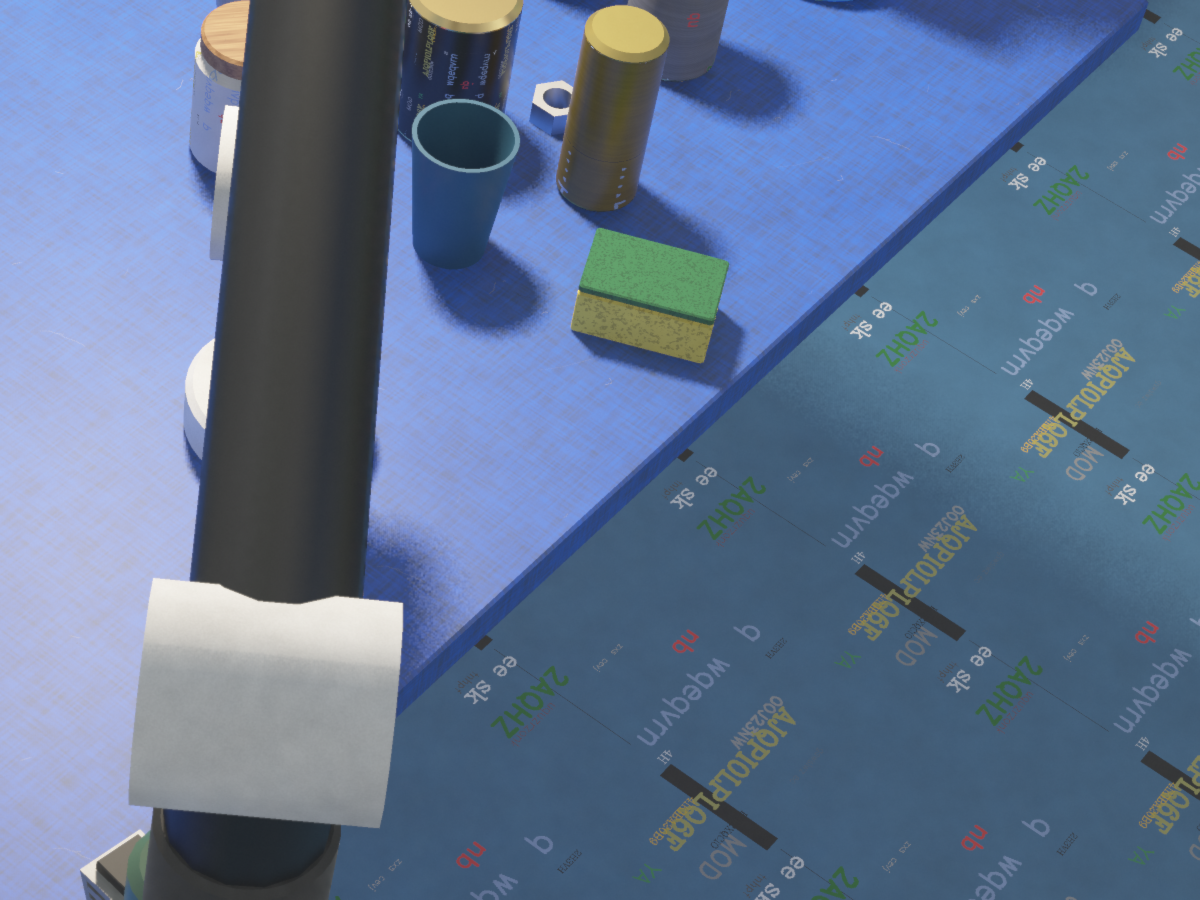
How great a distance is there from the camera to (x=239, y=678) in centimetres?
102.7

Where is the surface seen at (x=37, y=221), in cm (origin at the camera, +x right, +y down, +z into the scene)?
(-34.6, -14.1, 181.1)

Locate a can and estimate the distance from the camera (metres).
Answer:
(611, 107), 1.823 metres

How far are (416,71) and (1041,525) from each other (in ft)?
4.318

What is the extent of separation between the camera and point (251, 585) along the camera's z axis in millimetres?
1054

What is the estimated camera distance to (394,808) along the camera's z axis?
8.702ft

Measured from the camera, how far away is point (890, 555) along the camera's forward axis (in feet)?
9.675

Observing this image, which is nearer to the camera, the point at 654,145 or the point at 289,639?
the point at 289,639

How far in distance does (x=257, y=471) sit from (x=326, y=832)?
0.140m

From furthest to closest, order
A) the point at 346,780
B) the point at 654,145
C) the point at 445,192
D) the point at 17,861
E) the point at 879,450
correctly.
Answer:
the point at 879,450, the point at 654,145, the point at 445,192, the point at 17,861, the point at 346,780

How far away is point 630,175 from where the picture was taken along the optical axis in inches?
73.77

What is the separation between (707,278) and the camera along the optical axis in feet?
5.933

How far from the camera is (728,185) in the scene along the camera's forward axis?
193.0 centimetres

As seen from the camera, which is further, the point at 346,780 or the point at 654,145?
the point at 654,145

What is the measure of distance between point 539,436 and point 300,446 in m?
0.678

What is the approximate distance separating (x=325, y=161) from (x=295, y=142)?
0.047 ft

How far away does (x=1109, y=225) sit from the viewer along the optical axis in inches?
131.35

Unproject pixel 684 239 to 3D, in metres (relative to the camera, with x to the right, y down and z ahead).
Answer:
(0.054, -0.135, 1.889)

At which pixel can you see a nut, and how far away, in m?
(545, 106), 1.929 m
